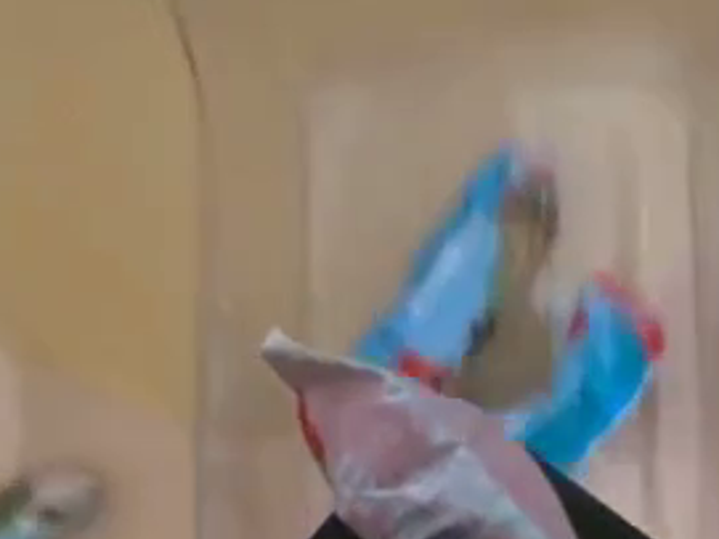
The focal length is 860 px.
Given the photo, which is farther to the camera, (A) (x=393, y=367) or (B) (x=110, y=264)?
(B) (x=110, y=264)

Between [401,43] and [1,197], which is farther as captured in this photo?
[1,197]

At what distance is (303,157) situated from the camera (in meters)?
0.32

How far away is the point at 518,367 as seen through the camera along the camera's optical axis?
0.29m

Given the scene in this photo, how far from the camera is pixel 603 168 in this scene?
0.30m

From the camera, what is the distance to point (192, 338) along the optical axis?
1.049 ft

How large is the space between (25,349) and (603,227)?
22.2 centimetres

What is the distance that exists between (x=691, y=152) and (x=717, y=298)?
50 millimetres

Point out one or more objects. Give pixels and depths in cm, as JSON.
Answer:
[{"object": "silver-pink wrapped bar", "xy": [431, 465], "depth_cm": 7.9}]

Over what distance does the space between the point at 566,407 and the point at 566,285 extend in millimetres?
56

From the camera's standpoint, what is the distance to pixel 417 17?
0.31 m

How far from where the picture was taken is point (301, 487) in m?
0.30

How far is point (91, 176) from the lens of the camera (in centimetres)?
33.3

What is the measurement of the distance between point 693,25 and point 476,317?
12.6cm

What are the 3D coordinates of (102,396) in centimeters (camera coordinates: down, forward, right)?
(4.9, 32.5, -9.8)

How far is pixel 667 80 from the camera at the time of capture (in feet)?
0.97

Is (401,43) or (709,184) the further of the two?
(401,43)

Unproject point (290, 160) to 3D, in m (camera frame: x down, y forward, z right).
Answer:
(-0.039, 0.318, -0.025)
